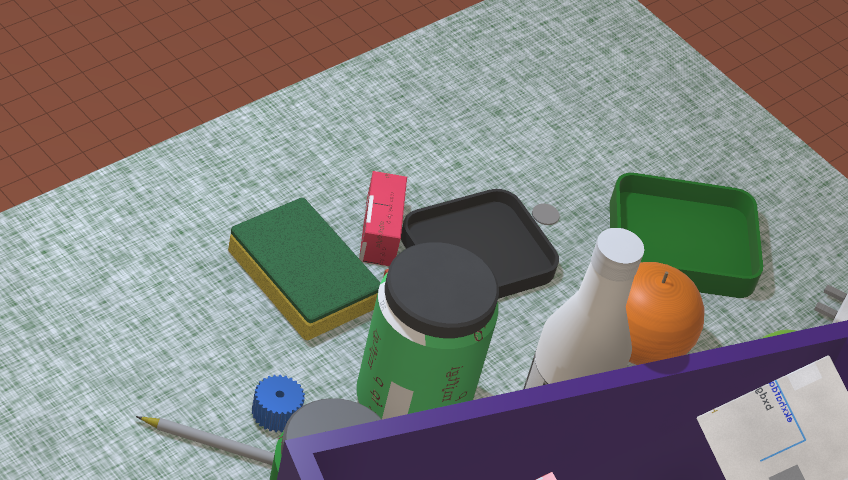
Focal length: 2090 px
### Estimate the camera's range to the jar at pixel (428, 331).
Approx. 4.5 ft

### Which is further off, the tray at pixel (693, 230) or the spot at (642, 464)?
The tray at pixel (693, 230)

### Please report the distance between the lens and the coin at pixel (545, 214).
Approx. 5.4 ft

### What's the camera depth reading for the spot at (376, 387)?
Approx. 4.7 ft

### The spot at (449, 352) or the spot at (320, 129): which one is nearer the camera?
The spot at (449, 352)

